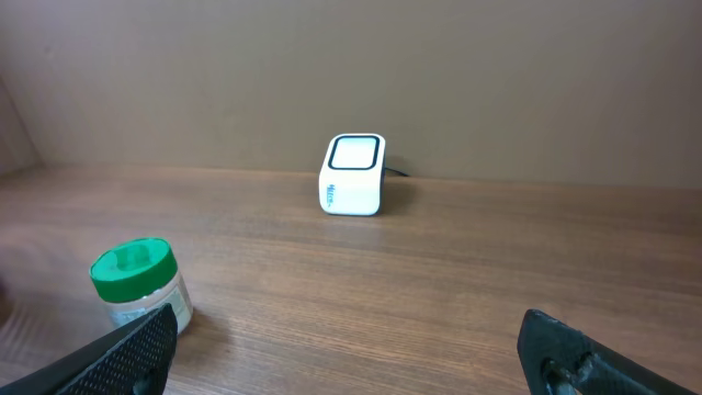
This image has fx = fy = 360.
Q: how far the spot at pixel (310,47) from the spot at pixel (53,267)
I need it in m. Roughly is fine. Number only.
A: 0.48
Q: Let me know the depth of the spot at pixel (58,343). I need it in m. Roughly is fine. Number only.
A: 0.34
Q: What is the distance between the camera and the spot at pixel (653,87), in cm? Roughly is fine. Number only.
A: 48
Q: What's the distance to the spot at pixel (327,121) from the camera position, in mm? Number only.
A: 636
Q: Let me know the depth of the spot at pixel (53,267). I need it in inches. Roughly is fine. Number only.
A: 18
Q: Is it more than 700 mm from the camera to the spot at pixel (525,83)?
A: No.
